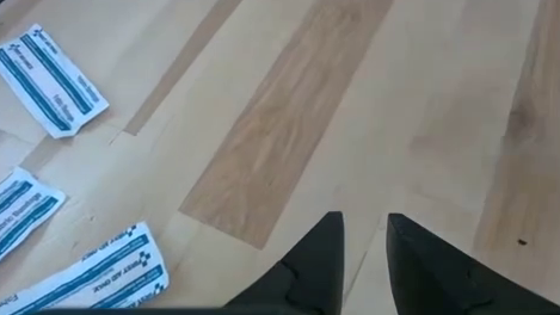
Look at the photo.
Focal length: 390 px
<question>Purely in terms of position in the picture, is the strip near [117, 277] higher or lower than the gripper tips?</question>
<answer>Lower.</answer>
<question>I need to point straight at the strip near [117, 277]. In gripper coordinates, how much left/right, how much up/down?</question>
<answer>4.0 inches to the left, 2.0 inches down.</answer>
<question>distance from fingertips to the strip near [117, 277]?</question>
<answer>4.8 inches.</answer>
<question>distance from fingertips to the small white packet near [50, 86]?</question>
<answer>8.2 inches.</answer>
